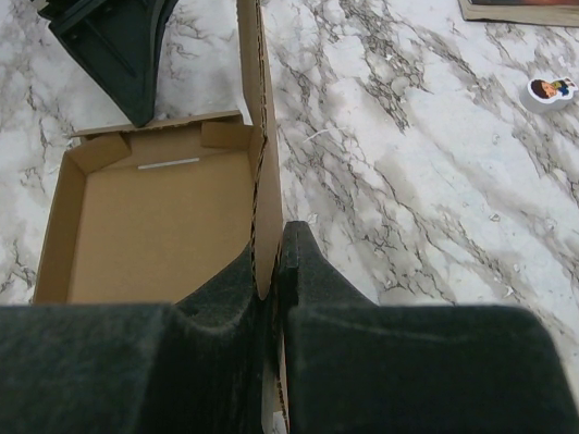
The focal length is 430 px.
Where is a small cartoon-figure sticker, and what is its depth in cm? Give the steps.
Location: (542, 96)
Endpoints: (520, 96), (573, 94)
Size in pixels = sqrt((573 - 520)^2 + (96 - 94)^2) = 53 px
Physical size ≈ 4.7 cm
Depth = focal length * physical size / size in pixels = 430 * 4.7 / 53 = 38.1 cm
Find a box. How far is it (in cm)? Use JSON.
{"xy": [160, 202], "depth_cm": 31.3}
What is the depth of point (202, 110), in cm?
37.7
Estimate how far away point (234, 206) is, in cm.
31.4
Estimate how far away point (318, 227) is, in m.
0.33
